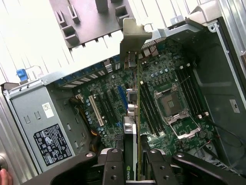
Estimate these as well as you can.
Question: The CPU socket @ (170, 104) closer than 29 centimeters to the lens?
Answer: no

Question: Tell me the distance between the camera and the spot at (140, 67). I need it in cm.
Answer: approximately 41.4 centimeters

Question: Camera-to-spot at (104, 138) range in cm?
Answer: approximately 41.5 centimeters

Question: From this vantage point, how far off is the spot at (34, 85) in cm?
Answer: approximately 26.2 centimeters

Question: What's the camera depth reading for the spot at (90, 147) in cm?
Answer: approximately 34.7 centimeters

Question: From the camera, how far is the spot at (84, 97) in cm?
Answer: approximately 41.0 centimeters

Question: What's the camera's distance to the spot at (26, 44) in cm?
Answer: approximately 42.3 centimeters

